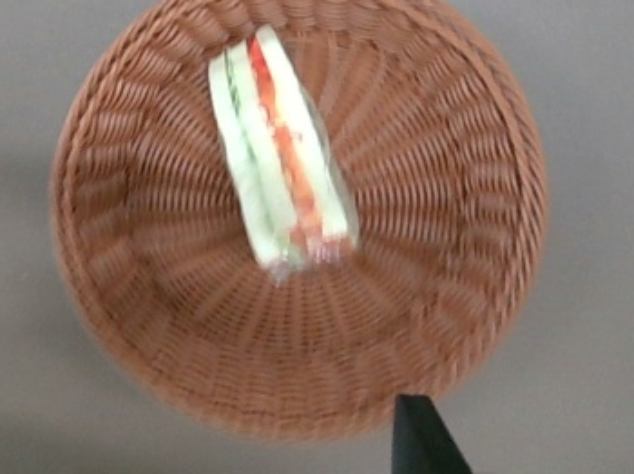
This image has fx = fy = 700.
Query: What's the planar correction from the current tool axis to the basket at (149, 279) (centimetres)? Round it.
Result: Left 5 cm, down 6 cm
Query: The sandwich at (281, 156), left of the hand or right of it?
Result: Right
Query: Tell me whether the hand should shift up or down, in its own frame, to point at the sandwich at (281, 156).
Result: Up
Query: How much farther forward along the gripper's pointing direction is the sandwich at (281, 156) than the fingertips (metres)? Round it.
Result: Approx. 0.21 m
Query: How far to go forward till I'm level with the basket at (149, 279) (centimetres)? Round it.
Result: Approx. 30 cm
